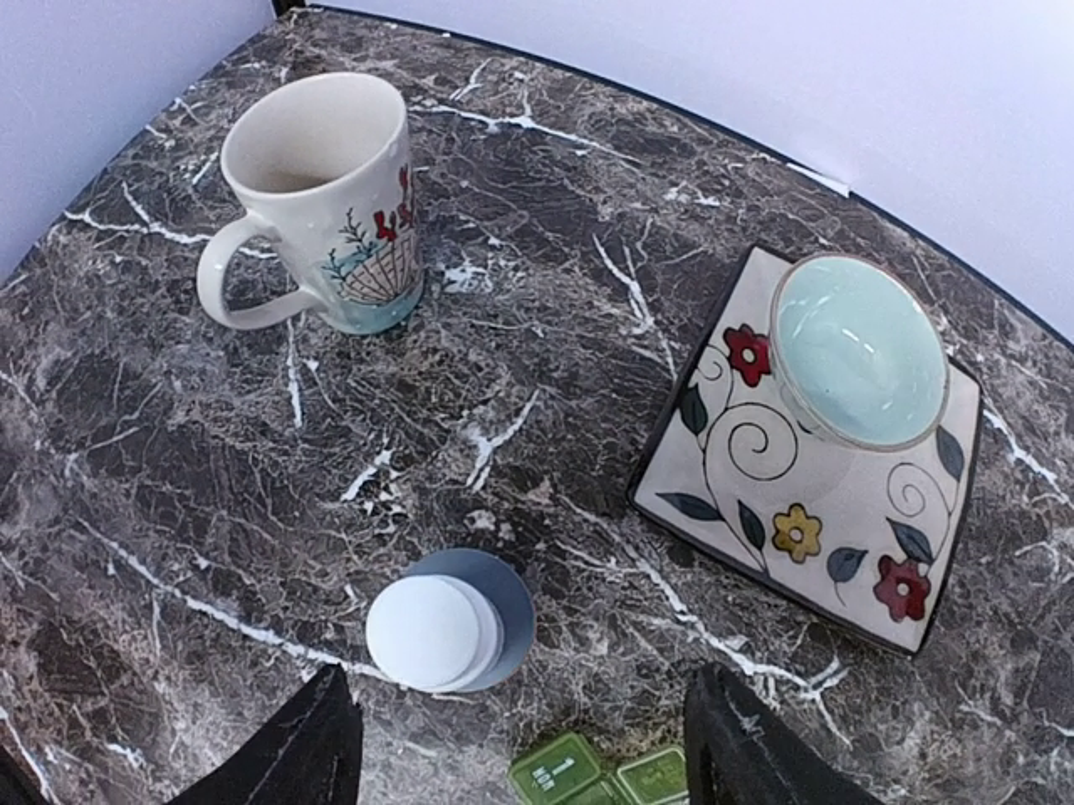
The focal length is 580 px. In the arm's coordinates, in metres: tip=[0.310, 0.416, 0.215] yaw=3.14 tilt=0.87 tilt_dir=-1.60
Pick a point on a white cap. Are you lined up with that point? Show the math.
White cap: pixel (428, 629)
Going straight down, the gripper lands at: (517, 672)
Offset right in the image ≈ -0.022 m
Offset up in the image ≈ 0.012 m
Image right, in the arm's axes = (cos(yaw), sin(yaw)) = (cos(3.14), sin(3.14)) = (-1.000, 0.002)
Image up, in the arm's axes = (-sin(yaw), cos(yaw)) = (-0.002, -1.000)
Move = offset right × image right + offset up × image up = -0.022 × (-1.000, 0.002) + 0.012 × (-0.002, -1.000) = (0.022, -0.012) m
Goal = tip + move = (0.310, 0.416) + (0.022, -0.012) = (0.332, 0.404) m
Distance to move = √(0.022² + (-0.012)²) = 0.025 m
Lined up (within 0.02 m)? 0.025 ≥ 0.02, so no
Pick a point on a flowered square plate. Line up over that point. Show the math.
Flowered square plate: pixel (739, 455)
Going straight down, the gripper lands at: (517, 672)
Offset right in the image ≈ 0.128 m
Offset up in the image ≈ 0.109 m
Image right, in the arm's axes = (cos(yaw), sin(yaw)) = (cos(3.14), sin(3.14)) = (-1.000, 0.002)
Image up, in the arm's axes = (-sin(yaw), cos(yaw)) = (-0.002, -1.000)
Move = offset right × image right + offset up × image up = 0.128 × (-1.000, 0.002) + 0.109 × (-0.002, -1.000) = (-0.128, -0.109) m
Goal = tip + move = (0.310, 0.416) + (-0.128, -0.109) = (0.182, 0.307) m
Distance to move = √((-0.128)² + (-0.109)²) = 0.168 m
Lined up already (within 0.02 m)? 0.168 ≥ 0.02, so no
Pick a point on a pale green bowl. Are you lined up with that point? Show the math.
Pale green bowl: pixel (856, 353)
Going straight down, the gripper lands at: (517, 672)
Offset right in the image ≈ 0.206 m
Offset up in the image ≈ 0.161 m
Image right, in the arm's axes = (cos(yaw), sin(yaw)) = (cos(3.14), sin(3.14)) = (-1.000, 0.002)
Image up, in the arm's axes = (-sin(yaw), cos(yaw)) = (-0.002, -1.000)
Move = offset right × image right + offset up × image up = 0.206 × (-1.000, 0.002) + 0.161 × (-0.002, -1.000) = (-0.206, -0.161) m
Goal = tip + move = (0.310, 0.416) + (-0.206, -0.161) = (0.104, 0.255) m
Distance to move = √((-0.206)² + (-0.161)²) = 0.261 m
Lined up (within 0.02 m)? 0.261 ≥ 0.02, so no
